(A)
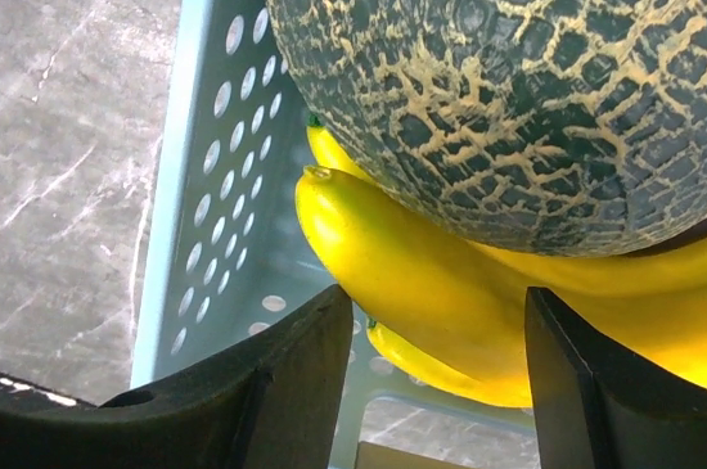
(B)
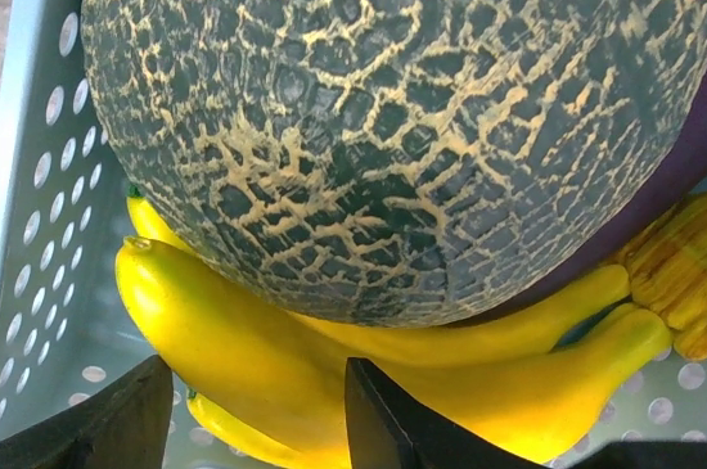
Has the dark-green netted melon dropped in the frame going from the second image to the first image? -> no
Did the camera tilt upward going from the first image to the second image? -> yes
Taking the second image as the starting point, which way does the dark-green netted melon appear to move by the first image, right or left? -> right
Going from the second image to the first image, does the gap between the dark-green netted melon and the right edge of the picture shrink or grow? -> shrink
